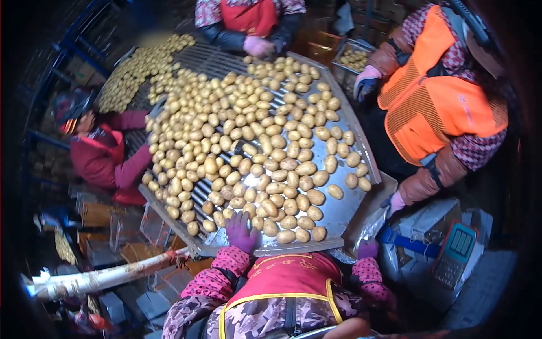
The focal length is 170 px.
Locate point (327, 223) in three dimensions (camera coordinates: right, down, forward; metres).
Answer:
(0.227, 0.192, 0.601)

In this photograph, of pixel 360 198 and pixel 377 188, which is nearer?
pixel 360 198

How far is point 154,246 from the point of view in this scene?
31.76 inches

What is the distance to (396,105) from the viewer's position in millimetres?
447

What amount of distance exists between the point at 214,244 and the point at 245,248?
0.189 meters

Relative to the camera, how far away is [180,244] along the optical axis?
80.0 centimetres

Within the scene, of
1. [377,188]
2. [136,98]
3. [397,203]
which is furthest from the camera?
[136,98]

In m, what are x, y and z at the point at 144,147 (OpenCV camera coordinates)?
(-0.542, -0.108, 0.631)

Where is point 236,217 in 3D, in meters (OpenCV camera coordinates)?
(-0.105, 0.161, 0.590)

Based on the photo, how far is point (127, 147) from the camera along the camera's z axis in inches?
28.89

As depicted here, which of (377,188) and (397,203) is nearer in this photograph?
(397,203)

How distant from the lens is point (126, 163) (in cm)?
57.5

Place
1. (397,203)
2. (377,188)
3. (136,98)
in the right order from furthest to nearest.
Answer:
(136,98) > (377,188) > (397,203)

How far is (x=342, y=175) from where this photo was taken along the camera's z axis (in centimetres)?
62.1

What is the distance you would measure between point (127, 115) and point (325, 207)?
106.9 centimetres

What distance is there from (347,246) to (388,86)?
765 mm

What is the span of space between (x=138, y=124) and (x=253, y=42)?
730 mm

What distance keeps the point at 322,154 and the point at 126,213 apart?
6.975 ft

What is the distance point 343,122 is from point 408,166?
1.193 ft

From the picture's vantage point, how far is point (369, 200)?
2.535 ft

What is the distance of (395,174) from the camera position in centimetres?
73.4

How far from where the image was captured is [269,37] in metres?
0.684

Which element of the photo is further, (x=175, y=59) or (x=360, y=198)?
(x=175, y=59)
